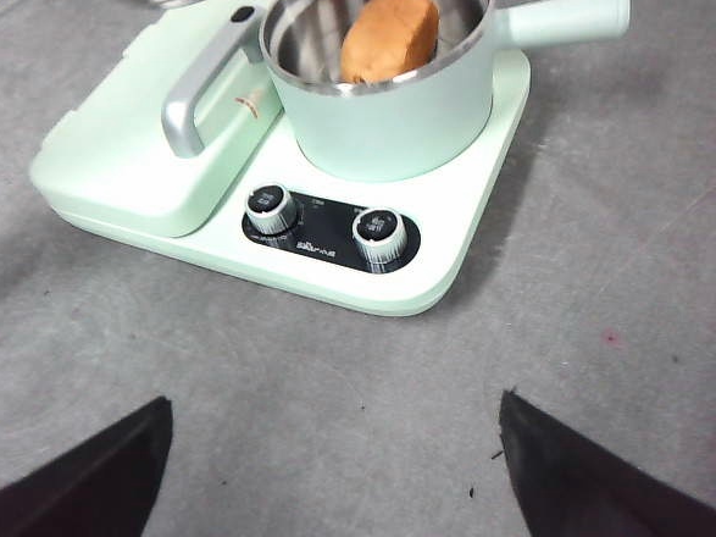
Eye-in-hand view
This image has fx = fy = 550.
**Measure the gap from the fingertips to the potato at [390, 34].
A) 75 millimetres B) 150 millimetres C) 301 millimetres D) 604 millimetres**
C

